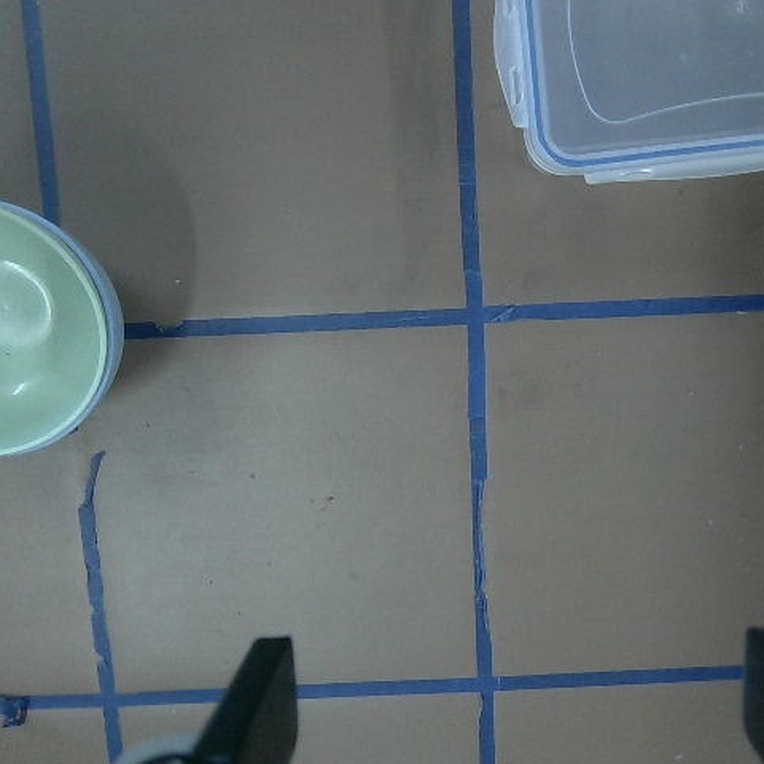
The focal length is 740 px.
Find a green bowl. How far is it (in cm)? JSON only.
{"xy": [27, 317], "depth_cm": 43.1}
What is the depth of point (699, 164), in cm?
36.3
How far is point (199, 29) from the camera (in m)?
0.417
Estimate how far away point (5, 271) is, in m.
0.423
